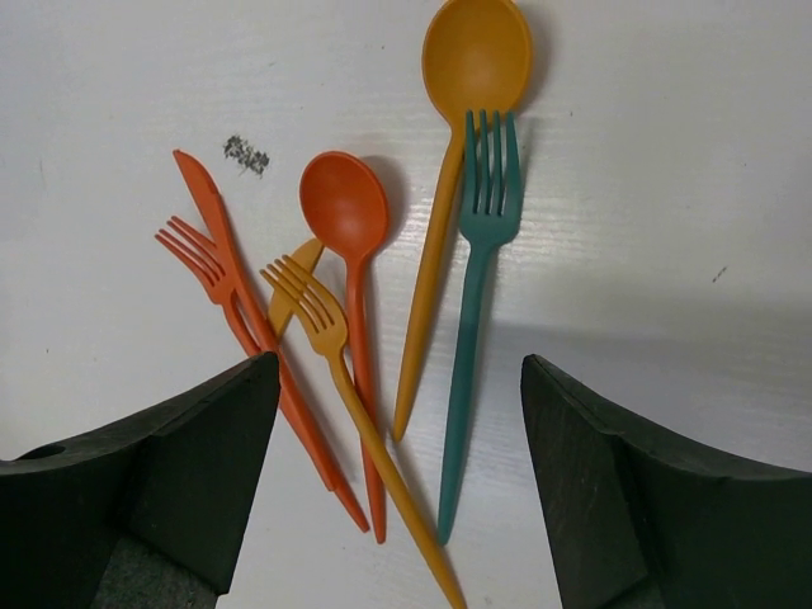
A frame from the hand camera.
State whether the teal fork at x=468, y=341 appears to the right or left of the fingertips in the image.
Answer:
Right
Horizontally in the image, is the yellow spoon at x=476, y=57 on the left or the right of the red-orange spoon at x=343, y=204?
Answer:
Right
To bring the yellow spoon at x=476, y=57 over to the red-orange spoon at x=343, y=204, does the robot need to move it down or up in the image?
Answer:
Down
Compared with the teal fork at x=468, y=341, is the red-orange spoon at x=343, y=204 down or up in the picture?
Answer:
Up
